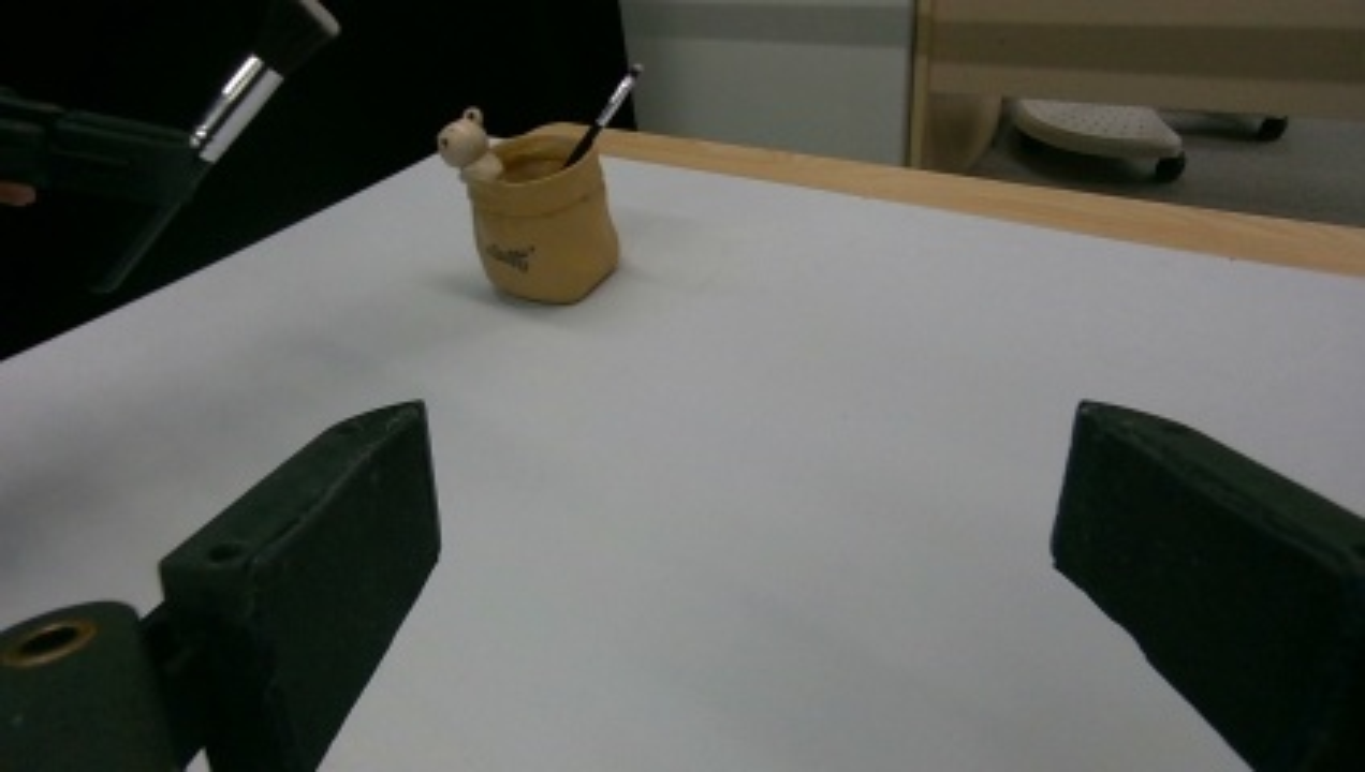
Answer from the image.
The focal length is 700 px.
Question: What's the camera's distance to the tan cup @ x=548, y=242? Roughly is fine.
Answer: It's roughly 38 cm from the lens.

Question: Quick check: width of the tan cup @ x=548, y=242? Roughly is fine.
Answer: The tan cup @ x=548, y=242: about 8 cm.

